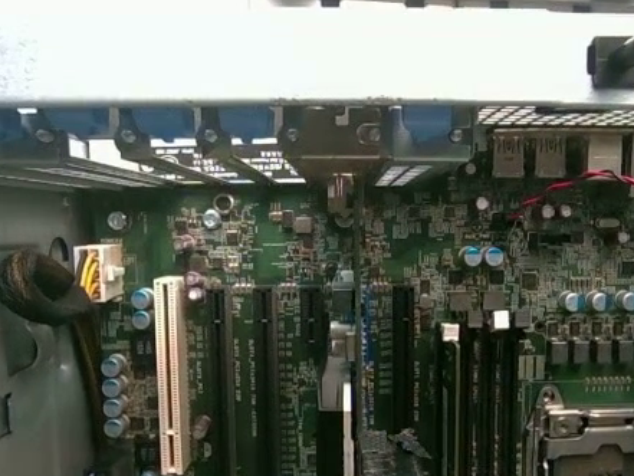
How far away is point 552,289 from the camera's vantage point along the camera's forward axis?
0.813 ft

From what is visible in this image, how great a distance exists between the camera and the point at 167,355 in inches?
9.67

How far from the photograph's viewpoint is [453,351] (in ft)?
0.737

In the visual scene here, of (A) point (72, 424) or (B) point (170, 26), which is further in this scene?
(A) point (72, 424)

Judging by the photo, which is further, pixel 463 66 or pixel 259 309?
pixel 259 309

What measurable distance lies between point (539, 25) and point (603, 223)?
0.170 m

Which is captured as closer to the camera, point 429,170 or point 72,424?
point 429,170

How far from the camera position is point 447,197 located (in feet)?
0.820

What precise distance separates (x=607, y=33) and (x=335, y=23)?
49mm

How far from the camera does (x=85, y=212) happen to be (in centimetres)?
25.8

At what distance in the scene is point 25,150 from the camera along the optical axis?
14.8 cm

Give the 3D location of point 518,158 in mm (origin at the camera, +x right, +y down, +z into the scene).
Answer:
(84, -33, 232)

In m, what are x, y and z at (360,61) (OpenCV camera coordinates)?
(0.008, -0.031, 0.102)

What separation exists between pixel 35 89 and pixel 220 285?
0.156m

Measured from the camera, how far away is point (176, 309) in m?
0.244

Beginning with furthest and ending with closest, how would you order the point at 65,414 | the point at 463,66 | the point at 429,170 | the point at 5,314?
the point at 65,414, the point at 5,314, the point at 429,170, the point at 463,66

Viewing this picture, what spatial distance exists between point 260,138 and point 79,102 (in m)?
0.045

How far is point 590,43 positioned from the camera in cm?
10.0

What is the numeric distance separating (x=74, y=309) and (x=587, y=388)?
0.220 metres

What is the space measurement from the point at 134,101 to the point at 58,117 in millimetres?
39

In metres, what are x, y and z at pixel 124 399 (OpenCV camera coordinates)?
(-0.086, 0.072, 0.256)

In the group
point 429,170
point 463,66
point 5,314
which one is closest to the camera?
point 463,66

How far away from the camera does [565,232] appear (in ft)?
0.808
